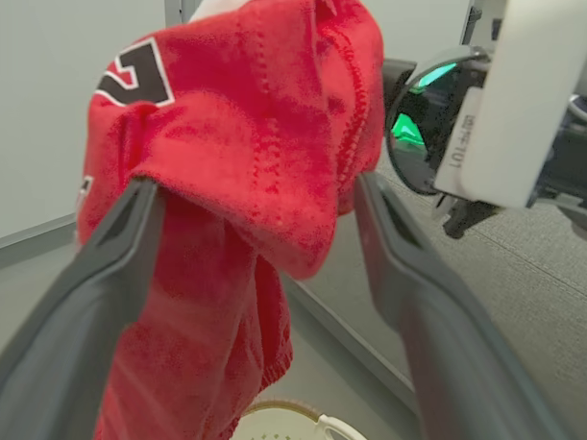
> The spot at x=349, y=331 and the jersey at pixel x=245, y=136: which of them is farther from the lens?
The spot at x=349, y=331
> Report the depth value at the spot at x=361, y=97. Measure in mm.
125 millimetres
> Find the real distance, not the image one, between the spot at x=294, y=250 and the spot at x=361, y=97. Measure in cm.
5 centimetres
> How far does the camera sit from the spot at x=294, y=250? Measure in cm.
10 centimetres
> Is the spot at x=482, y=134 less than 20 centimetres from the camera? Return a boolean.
True
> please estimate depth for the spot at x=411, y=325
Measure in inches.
3 inches
